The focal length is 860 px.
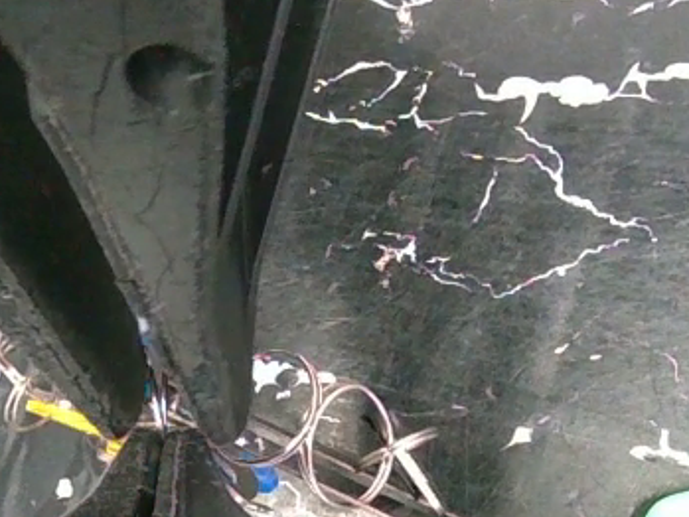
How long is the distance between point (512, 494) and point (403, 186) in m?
0.092

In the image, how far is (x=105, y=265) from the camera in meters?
0.120

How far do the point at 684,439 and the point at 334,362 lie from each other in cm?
9.2

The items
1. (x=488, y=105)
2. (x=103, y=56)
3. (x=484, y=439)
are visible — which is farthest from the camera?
(x=488, y=105)

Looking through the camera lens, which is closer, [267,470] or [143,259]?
[143,259]

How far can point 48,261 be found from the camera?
10.7 centimetres

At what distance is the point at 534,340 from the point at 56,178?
0.163 metres

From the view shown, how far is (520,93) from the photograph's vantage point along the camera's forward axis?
259 millimetres

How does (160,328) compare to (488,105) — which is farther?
(488,105)

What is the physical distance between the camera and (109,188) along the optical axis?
0.294ft

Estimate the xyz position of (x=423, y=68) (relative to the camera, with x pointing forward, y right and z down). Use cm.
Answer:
(26.9, 2.2, -5.6)

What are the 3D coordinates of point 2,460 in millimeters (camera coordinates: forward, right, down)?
(266, -113, 67)

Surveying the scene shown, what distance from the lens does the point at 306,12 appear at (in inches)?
5.20

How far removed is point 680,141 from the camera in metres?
0.246

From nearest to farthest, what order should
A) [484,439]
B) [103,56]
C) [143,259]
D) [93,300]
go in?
1. [103,56]
2. [143,259]
3. [93,300]
4. [484,439]

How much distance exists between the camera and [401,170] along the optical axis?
26.1cm

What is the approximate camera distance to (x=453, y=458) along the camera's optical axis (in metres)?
0.234

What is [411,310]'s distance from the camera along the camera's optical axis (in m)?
0.249

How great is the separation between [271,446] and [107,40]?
18.9cm

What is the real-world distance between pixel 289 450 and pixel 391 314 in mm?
49

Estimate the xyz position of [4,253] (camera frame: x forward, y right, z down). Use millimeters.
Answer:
(98, -41, -1)

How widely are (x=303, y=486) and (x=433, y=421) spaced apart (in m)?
0.041

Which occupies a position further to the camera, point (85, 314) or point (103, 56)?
point (85, 314)
